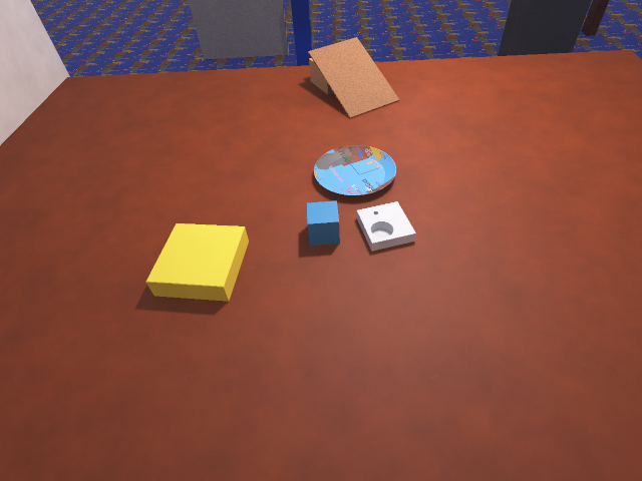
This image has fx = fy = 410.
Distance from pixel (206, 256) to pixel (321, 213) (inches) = 6.6
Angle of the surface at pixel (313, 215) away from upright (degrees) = 90
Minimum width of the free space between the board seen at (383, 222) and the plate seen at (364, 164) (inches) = 1.3
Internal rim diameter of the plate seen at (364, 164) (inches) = 5.3
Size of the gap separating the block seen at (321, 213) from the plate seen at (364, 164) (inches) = 1.9
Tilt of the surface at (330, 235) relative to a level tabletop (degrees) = 90
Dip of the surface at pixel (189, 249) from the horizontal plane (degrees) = 0
